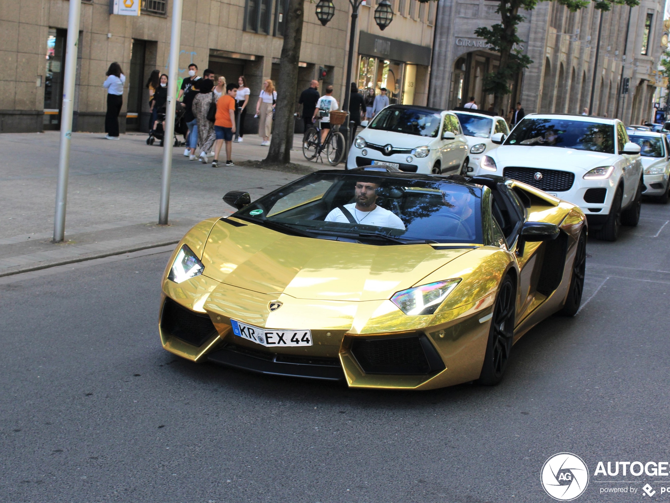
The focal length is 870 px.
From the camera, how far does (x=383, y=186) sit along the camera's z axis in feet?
20.4

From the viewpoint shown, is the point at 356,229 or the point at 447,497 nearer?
the point at 447,497

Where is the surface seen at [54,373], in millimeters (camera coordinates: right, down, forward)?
(-1637, 712, 5100)

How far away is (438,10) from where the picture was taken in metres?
45.2

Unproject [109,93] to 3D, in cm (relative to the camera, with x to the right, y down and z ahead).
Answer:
(-535, -374, 2075)

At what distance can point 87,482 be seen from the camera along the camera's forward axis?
3665 millimetres

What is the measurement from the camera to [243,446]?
4164 millimetres

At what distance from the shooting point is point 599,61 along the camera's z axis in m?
65.9

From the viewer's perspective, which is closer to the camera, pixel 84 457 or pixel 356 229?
pixel 84 457

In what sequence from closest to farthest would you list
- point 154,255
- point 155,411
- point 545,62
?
point 155,411 < point 154,255 < point 545,62

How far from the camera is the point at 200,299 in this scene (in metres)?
4.96

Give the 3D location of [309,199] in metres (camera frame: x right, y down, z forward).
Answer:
(-0.18, -0.37, 6.28)

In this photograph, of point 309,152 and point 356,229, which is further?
point 309,152

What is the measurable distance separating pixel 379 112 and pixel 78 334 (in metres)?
12.9

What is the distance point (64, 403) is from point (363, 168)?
2978mm

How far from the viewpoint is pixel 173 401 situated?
4718 mm

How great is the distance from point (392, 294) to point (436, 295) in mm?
250

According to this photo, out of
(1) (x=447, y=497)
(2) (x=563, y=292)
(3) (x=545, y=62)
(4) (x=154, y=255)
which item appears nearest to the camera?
(1) (x=447, y=497)

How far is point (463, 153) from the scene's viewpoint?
1909 cm

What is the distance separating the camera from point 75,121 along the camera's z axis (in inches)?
868

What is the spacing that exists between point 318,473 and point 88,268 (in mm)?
4875

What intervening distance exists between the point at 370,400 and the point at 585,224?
12.5 ft

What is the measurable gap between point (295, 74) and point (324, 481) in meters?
15.1
